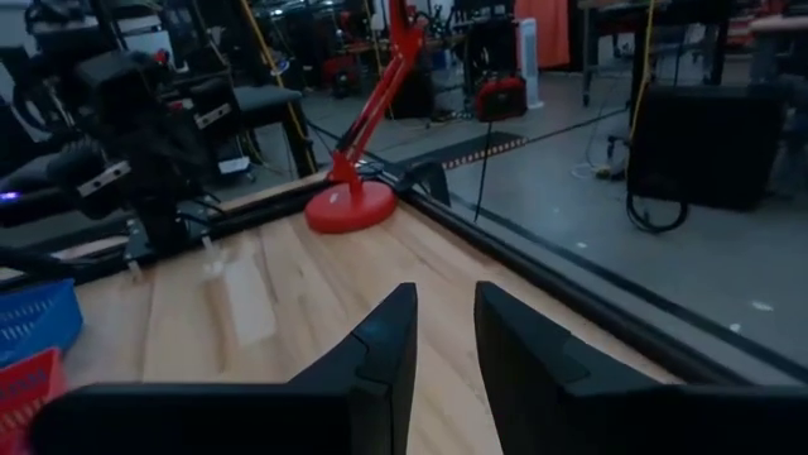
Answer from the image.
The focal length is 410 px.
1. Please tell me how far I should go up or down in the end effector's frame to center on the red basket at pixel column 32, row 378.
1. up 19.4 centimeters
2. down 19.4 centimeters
2.
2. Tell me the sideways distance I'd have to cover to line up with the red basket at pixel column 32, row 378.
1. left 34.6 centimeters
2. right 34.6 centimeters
1.
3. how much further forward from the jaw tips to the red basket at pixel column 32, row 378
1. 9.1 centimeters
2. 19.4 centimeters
2.
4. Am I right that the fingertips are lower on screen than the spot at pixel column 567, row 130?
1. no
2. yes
2.
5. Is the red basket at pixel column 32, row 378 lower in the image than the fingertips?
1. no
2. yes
2.
